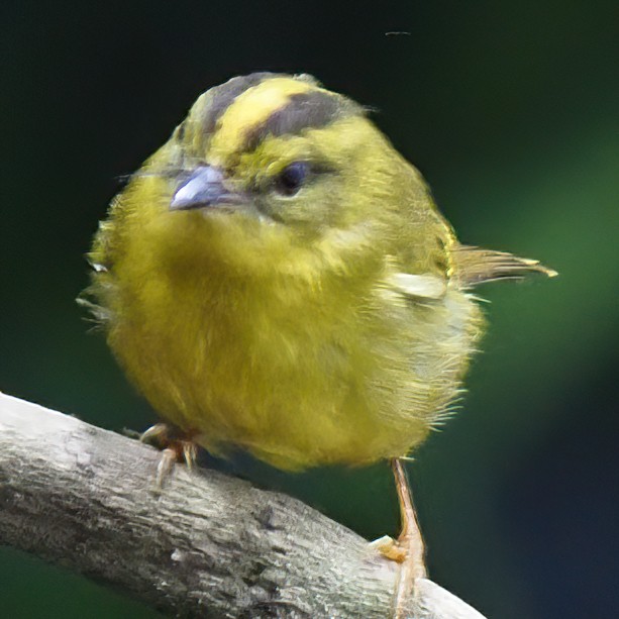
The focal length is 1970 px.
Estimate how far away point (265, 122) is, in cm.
27.6
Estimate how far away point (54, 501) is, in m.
0.305
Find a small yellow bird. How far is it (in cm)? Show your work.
Location: (290, 279)
Endpoints: (157, 153), (435, 424)
Apparent size = sqrt((435 - 157)^2 + (424 - 153)^2) = 388 px
Actual size ≈ 5.9 cm
Depth = focal length * actual size / apparent size = 1970 * 5.9 / 388 = 30.0 cm
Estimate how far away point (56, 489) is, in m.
0.305
